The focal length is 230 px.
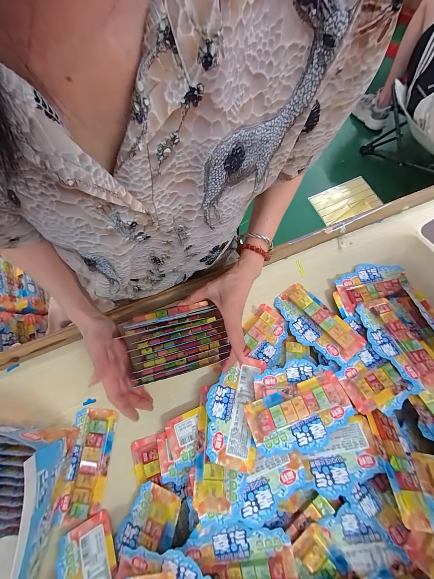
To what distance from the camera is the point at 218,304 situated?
1.128 feet

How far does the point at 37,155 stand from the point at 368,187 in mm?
1535

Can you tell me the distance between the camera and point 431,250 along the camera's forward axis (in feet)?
1.452

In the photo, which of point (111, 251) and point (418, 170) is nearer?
point (111, 251)

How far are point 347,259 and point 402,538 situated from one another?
0.394 meters

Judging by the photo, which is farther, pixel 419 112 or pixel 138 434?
pixel 419 112

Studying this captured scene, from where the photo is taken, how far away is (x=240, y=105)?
160mm

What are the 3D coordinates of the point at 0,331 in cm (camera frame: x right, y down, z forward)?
(-47.9, 9.4, 50.3)

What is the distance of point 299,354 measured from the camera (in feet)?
1.192

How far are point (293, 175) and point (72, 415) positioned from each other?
48.0 cm

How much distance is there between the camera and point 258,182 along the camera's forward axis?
9.16 inches

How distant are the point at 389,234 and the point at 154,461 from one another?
58.2 cm

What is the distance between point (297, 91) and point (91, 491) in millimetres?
525

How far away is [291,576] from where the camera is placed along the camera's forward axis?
0.878ft

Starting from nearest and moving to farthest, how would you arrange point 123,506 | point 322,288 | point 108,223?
point 108,223 < point 123,506 < point 322,288

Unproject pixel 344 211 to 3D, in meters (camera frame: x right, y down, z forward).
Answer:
(0.694, -0.424, 1.237)

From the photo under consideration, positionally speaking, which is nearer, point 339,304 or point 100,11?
point 100,11

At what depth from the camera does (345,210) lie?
4.076ft

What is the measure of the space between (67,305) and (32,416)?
0.647ft

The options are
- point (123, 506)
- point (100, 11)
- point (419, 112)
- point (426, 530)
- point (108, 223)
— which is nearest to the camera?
point (100, 11)

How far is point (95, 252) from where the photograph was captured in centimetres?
22.4

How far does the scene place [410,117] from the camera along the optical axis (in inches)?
43.91

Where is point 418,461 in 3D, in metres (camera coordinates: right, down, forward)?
(0.267, 0.227, 0.301)
